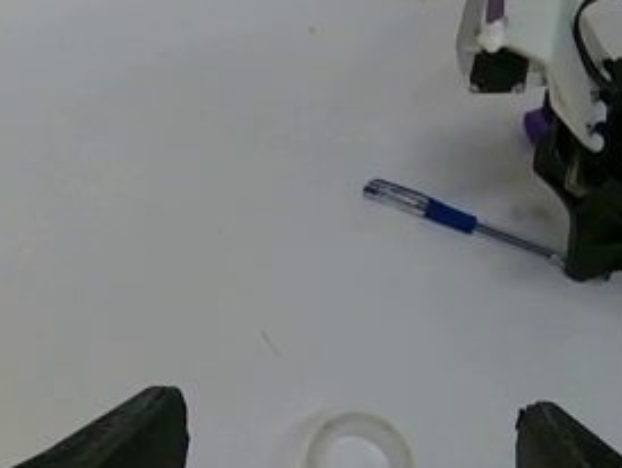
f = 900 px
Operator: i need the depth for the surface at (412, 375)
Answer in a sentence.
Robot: In this image, the depth of the surface at (412, 375) is roughly 45.4 cm.
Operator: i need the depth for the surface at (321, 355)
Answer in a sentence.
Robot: In this image, the depth of the surface at (321, 355) is roughly 45.2 cm.
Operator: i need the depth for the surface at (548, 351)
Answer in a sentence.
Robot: In this image, the depth of the surface at (548, 351) is roughly 47.4 cm.
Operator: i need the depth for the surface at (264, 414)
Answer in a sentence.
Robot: In this image, the depth of the surface at (264, 414) is roughly 43.2 cm.
